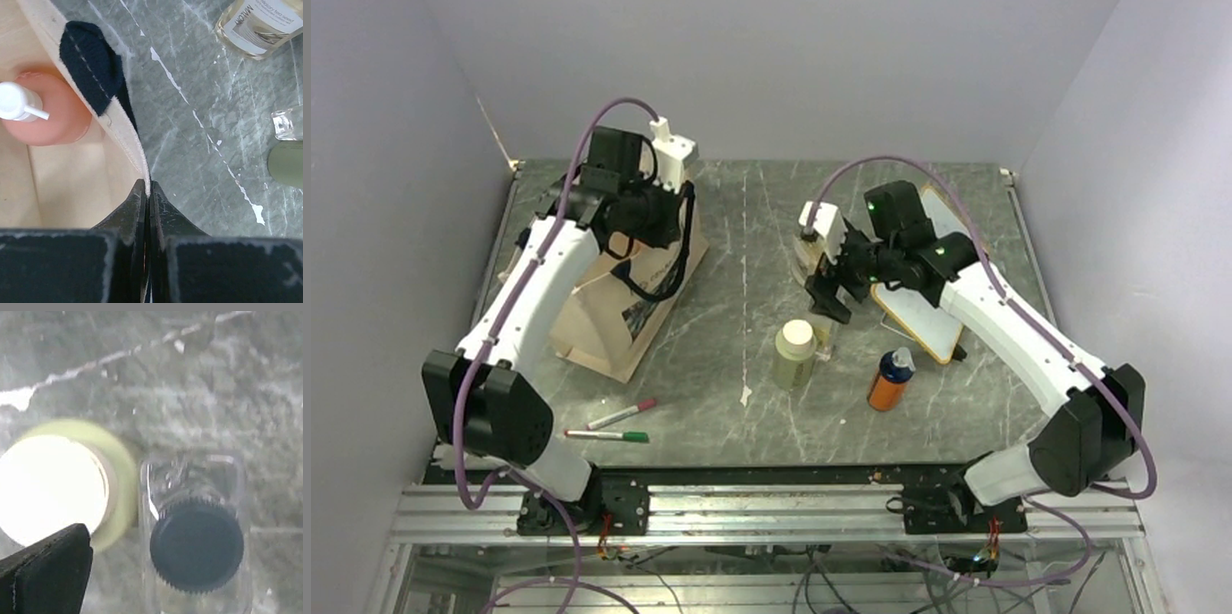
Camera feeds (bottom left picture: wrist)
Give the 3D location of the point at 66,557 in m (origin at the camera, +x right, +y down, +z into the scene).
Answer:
(-0.023, 0.026, 0.128)

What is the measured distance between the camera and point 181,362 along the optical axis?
0.34m

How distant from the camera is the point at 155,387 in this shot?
1.131 feet

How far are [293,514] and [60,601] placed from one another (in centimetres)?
25.0

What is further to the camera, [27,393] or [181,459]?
[27,393]

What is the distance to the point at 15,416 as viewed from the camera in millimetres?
352

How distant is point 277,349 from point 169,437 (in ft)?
0.35

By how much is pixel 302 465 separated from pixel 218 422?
7.3 cm

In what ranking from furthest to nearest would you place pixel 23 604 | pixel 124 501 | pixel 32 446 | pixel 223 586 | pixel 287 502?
pixel 287 502
pixel 124 501
pixel 32 446
pixel 223 586
pixel 23 604

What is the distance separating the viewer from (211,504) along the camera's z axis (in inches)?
6.51

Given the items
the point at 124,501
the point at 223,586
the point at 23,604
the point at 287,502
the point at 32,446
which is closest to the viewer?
the point at 23,604

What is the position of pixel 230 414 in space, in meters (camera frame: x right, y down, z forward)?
(0.060, -0.037, 0.340)

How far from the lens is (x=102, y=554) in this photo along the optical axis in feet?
1.14

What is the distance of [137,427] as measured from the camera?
34.5 cm

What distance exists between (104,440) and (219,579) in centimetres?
9.4

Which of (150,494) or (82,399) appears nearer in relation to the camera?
(150,494)

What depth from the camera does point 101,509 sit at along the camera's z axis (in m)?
0.19

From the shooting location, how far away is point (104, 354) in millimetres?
348

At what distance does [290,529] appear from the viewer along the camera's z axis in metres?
0.34

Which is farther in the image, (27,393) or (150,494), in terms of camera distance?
(27,393)

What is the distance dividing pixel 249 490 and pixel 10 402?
19.0 cm

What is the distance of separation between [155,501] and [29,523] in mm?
53

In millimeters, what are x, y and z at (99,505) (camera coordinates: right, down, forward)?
(-21, 18, 191)
